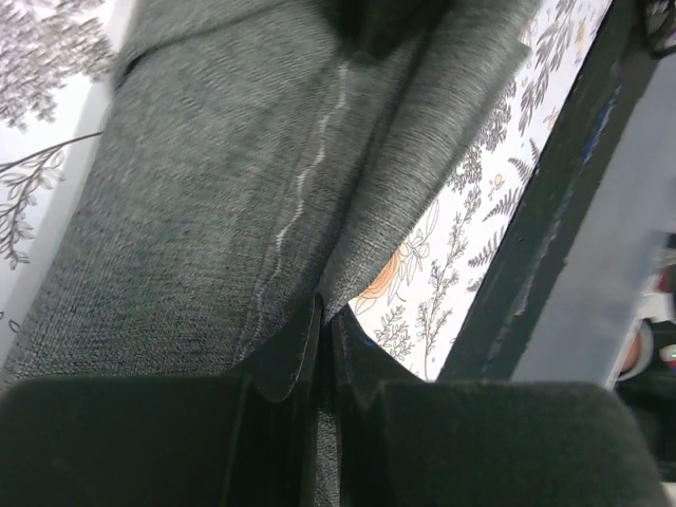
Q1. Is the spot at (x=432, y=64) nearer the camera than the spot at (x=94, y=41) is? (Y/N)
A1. N.

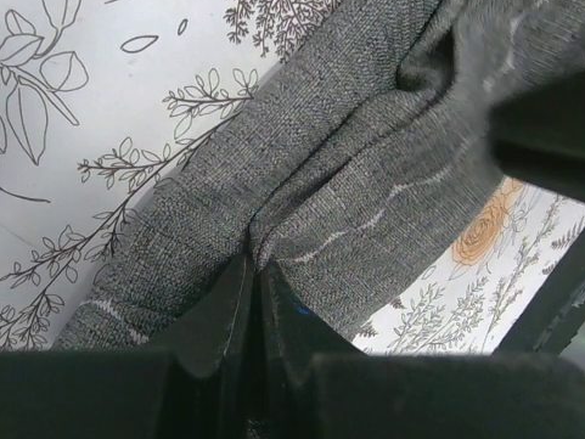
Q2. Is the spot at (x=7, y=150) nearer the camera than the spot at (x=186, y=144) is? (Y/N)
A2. Y.

